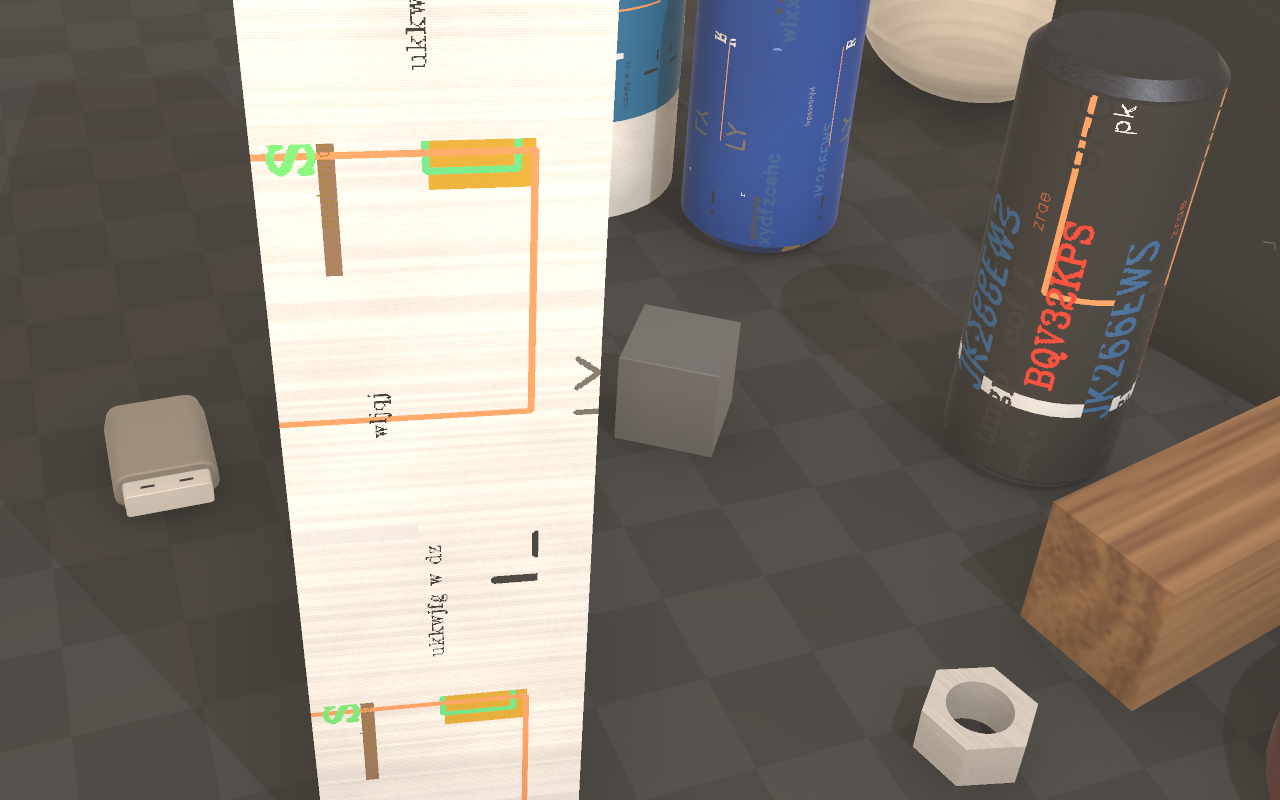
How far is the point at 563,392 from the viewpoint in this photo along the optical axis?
27.3cm

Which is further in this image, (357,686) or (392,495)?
(357,686)

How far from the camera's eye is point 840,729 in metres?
0.378

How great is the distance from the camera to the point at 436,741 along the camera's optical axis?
32.4 cm

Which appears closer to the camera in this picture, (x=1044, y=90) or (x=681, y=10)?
(x=1044, y=90)

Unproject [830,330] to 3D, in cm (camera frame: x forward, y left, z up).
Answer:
(52.3, -6.6, 2.4)

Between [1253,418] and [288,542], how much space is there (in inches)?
10.76

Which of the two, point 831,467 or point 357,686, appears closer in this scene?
point 357,686

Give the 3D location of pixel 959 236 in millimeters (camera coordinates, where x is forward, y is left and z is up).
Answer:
(580, -123, 63)

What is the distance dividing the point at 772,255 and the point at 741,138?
0.051 metres

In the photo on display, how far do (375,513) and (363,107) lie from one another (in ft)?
0.273

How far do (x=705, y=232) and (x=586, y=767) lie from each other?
251 millimetres

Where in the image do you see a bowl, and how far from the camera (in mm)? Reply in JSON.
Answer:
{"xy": [958, 41], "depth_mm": 718}

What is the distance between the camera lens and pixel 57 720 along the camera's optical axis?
1.202 feet

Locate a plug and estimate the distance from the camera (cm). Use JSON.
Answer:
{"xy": [160, 455], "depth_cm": 43.0}

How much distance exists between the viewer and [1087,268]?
41.0cm

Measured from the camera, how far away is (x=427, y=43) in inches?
9.01

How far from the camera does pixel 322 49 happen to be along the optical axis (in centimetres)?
22.7

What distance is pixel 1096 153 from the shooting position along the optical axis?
0.391 m
